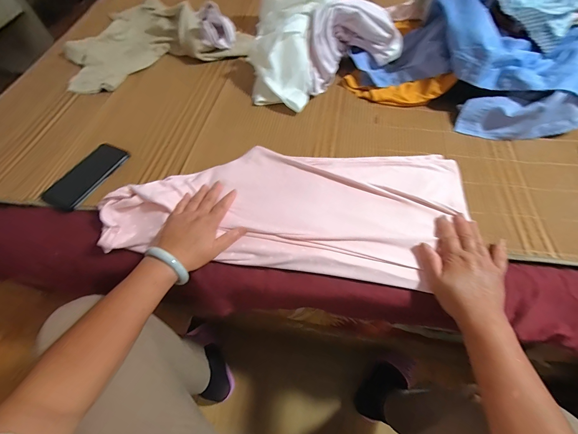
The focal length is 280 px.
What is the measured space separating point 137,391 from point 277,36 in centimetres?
69.8

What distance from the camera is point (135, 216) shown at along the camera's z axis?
48.2 cm

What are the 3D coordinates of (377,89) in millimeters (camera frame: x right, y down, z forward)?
(207, -299, 647)

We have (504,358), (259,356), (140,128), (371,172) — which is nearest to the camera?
(504,358)

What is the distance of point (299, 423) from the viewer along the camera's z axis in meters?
0.700

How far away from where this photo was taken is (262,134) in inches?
23.77

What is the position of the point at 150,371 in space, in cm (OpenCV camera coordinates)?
(-22.0, 24.6, 43.8)

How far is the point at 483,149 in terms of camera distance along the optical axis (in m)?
0.561

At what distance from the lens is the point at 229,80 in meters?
0.698

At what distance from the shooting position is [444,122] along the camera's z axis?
60.3 cm

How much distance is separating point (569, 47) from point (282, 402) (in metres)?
1.009

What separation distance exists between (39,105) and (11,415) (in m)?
0.673

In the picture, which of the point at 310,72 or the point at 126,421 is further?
the point at 310,72

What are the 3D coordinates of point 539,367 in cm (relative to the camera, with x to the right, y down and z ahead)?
(46.1, 27.7, 50.8)

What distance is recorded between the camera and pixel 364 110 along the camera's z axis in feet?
2.059

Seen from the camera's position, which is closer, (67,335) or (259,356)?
(67,335)

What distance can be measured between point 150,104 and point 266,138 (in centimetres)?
31.5

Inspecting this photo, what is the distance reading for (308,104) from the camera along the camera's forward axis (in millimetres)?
642

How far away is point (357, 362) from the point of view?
729mm

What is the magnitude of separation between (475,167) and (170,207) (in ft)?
1.891

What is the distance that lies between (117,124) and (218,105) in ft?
0.762

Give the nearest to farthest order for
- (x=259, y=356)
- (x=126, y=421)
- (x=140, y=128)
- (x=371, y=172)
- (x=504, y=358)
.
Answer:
(x=504, y=358) < (x=126, y=421) < (x=371, y=172) < (x=140, y=128) < (x=259, y=356)

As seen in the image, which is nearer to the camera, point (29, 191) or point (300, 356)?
point (29, 191)
